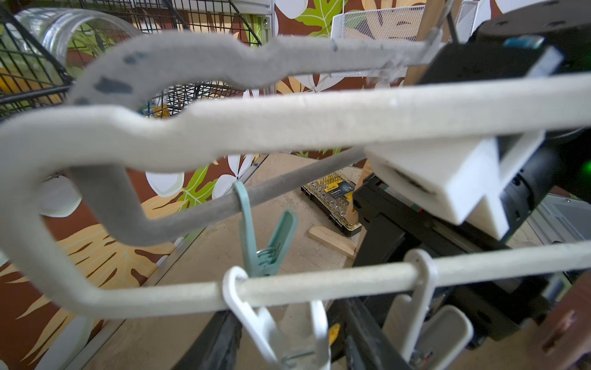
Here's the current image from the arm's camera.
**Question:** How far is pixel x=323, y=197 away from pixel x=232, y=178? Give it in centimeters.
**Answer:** About 27.6 cm

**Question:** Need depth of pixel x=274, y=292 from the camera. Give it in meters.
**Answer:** About 0.072 m

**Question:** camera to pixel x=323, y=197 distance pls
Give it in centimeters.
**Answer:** About 49.4 cm

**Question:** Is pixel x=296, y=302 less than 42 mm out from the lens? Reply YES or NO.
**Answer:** NO

